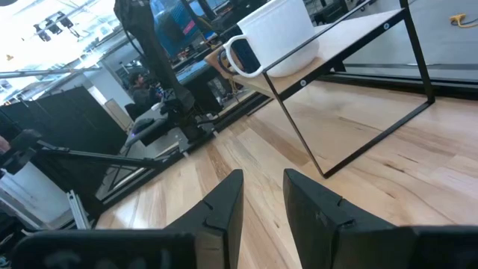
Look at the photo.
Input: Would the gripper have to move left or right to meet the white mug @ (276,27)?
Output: right
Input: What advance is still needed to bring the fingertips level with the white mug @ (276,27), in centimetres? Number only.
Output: 22.2
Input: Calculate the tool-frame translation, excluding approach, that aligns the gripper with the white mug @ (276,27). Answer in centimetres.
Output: right: 3.4 and up: 7.5
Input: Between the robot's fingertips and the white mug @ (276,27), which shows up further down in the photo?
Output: the robot's fingertips
